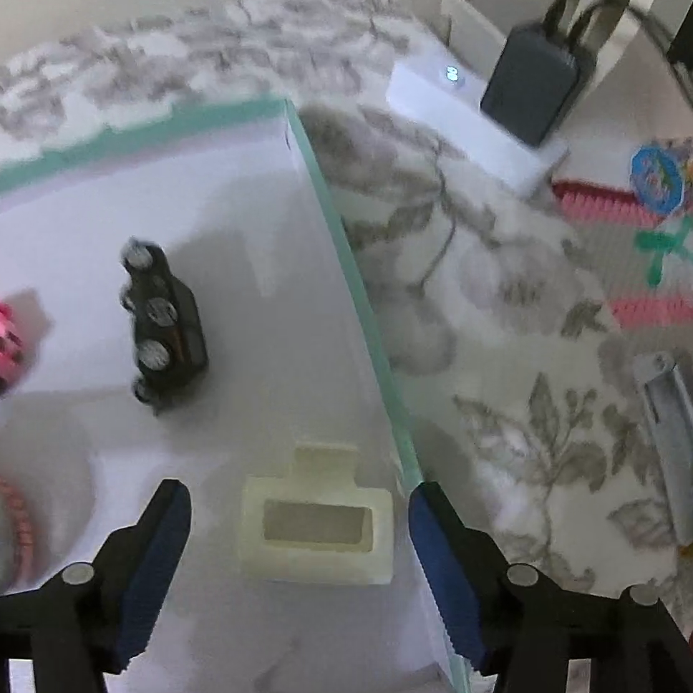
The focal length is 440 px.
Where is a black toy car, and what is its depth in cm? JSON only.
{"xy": [167, 326], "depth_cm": 15.8}
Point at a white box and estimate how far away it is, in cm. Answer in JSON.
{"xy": [475, 119], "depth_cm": 21.1}
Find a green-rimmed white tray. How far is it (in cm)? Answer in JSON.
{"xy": [264, 250], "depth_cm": 20.2}
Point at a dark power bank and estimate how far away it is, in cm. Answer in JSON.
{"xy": [535, 76], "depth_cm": 15.9}
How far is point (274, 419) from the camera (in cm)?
17.7
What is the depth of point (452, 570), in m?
0.08
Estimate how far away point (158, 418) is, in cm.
17.6
